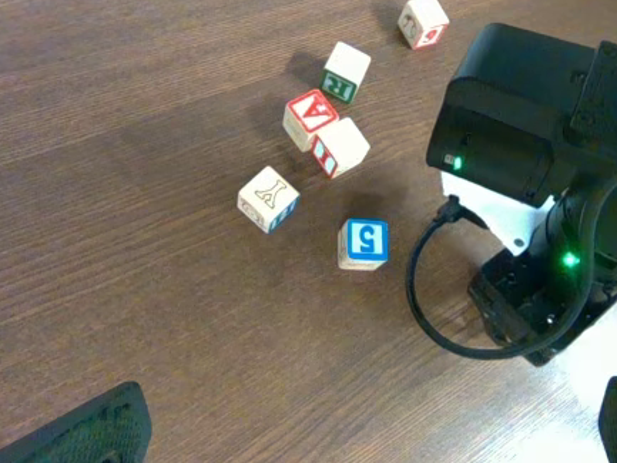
What depth would a depth sensor at the camera report for the block at (267, 197)? Round it. Reply in plain English.
=> The camera is separated from the block at (267, 197) by 32 centimetres.
Edge to edge, how wide is the block at (267, 197)? Round it. Reply in plain English.
=> The physical width of the block at (267, 197) comes out to 4 centimetres.
